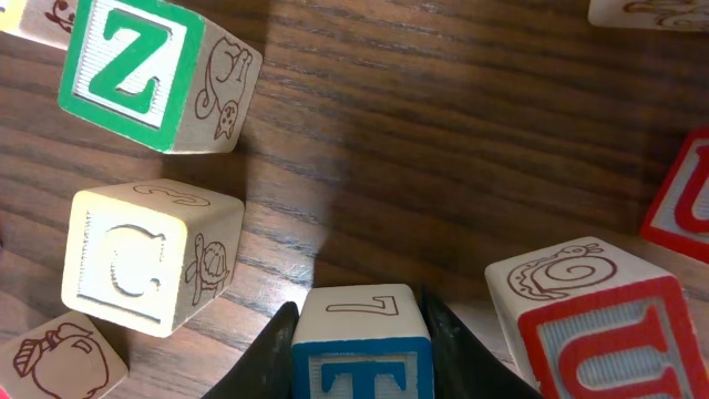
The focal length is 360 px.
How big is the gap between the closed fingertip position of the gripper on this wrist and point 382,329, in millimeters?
20

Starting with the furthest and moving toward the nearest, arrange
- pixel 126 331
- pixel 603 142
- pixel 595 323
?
pixel 126 331
pixel 603 142
pixel 595 323

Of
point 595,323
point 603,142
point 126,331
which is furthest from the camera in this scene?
point 126,331

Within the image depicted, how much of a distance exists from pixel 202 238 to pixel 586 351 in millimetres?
85

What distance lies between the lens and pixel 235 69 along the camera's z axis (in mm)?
89

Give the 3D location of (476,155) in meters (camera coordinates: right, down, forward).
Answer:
(0.034, -0.011, 0.097)

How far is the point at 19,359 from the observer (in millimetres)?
100

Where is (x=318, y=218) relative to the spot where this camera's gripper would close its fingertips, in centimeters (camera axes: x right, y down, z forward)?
(-0.9, -2.9, 1.0)

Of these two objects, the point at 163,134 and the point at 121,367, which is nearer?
the point at 163,134

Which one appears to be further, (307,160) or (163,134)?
(307,160)

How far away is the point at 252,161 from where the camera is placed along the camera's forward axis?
0.106m

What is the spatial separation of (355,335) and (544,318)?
3.8 cm

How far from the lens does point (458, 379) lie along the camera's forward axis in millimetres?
62

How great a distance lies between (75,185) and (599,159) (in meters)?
0.156

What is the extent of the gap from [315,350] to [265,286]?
0.042m

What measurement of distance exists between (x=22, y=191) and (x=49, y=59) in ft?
0.146

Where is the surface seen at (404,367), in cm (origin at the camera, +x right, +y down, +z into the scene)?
(1.1, 3.5, 7.3)

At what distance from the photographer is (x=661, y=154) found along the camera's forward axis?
0.090 meters

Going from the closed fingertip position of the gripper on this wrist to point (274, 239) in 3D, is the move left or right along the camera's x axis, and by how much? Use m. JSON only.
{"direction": "left", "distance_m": 0.023}

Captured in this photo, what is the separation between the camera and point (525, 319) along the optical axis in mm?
71

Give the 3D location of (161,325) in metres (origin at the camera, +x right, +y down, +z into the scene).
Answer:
(-0.044, 0.029, 0.082)

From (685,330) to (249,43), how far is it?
11.9cm

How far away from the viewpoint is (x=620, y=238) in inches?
3.68

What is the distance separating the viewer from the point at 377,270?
10.5 centimetres

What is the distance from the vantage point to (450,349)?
6.8cm

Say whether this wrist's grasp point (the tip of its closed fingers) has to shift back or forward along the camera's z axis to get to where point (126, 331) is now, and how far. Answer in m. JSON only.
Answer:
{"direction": "forward", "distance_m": 0.025}
